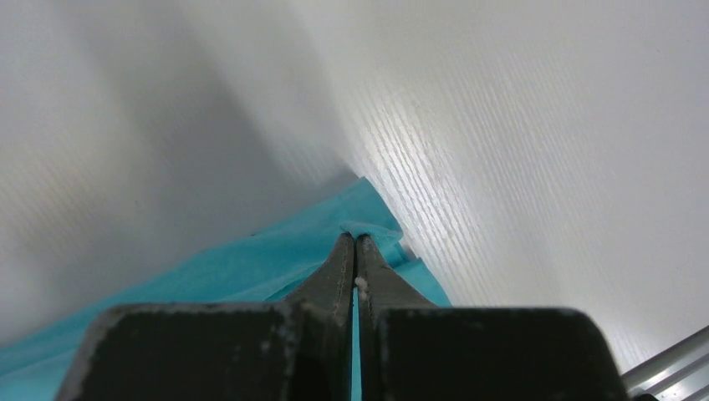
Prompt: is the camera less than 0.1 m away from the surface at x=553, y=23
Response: no

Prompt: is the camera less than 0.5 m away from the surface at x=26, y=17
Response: yes

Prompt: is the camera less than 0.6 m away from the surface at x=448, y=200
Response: yes

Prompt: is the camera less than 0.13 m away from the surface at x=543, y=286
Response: no

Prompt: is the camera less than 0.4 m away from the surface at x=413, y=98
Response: yes

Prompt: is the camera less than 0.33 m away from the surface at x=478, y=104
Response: yes

